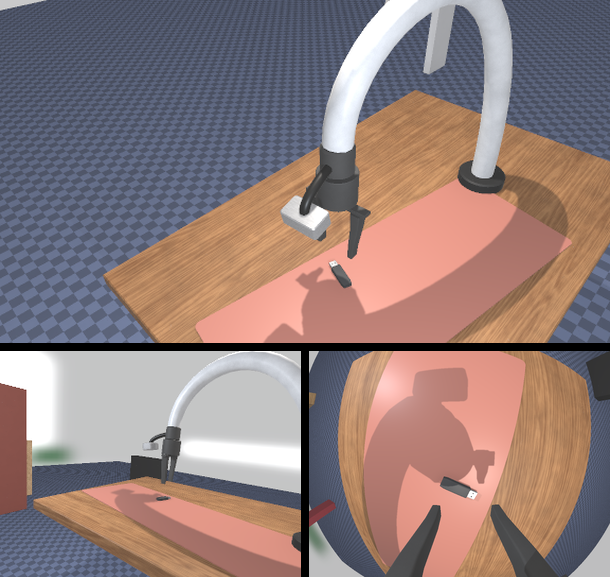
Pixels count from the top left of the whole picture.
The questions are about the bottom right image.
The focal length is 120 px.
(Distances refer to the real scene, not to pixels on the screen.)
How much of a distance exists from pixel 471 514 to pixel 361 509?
25.1 centimetres

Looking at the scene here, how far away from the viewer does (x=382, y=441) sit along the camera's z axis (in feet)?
0.533

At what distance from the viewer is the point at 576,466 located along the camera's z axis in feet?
0.518

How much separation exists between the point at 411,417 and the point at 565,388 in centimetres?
28.4

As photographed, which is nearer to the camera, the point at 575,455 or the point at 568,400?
the point at 568,400

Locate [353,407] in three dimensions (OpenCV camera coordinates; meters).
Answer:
(-0.215, -0.112, 0.152)

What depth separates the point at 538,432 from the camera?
0.152m

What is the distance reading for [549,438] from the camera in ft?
0.498

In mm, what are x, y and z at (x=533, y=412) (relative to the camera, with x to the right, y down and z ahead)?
(114, -79, 145)

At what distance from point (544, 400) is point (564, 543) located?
2.204 meters

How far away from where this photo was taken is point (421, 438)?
160mm

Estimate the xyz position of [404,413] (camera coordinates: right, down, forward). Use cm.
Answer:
(-8.3, -7.5, 15.2)

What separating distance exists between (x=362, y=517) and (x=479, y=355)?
1.353 ft

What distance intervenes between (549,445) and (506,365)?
14.6 cm

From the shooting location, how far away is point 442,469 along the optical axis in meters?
0.167

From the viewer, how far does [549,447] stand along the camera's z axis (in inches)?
6.10

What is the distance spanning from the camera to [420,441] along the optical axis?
160 millimetres

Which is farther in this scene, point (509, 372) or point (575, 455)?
point (575, 455)

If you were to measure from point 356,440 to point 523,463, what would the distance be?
0.298 m

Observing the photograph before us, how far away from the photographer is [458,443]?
0.522 feet
